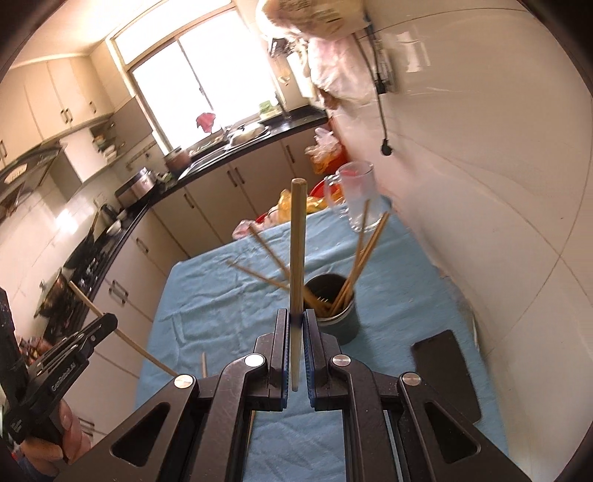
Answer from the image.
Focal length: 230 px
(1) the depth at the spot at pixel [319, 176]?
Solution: 4.9 feet.
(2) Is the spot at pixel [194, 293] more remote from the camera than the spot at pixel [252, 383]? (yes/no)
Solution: Yes.
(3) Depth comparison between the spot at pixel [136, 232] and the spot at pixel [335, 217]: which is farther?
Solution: The spot at pixel [136, 232].
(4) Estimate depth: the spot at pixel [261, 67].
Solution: 4.6 feet.
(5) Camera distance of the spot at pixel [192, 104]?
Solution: 5.1 feet.
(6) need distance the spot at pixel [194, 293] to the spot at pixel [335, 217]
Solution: 1.4 feet.
